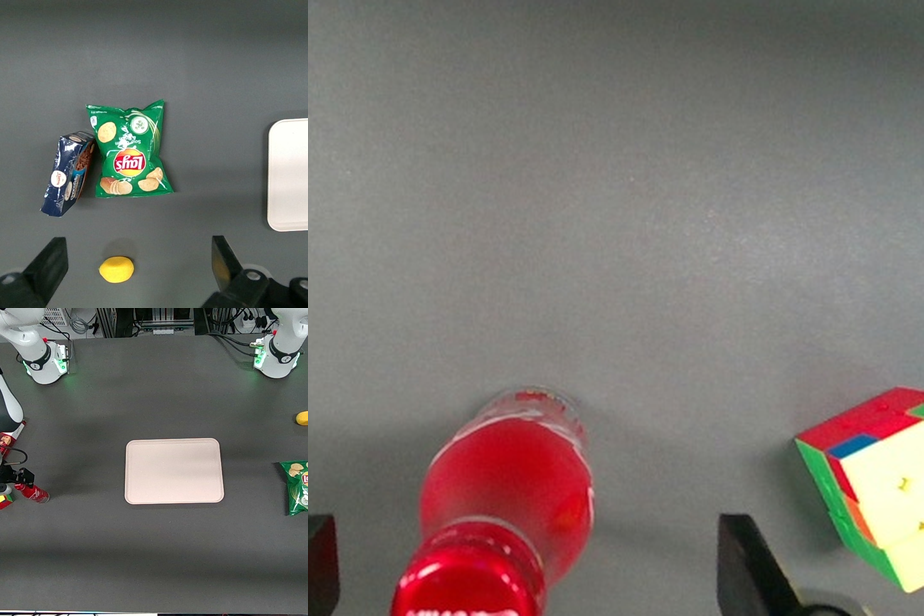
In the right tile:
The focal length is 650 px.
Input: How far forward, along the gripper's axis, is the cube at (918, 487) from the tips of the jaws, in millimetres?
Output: about 87 mm
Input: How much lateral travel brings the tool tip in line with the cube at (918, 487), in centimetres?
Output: right 14.4 cm
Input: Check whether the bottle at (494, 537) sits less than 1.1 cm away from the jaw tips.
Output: no
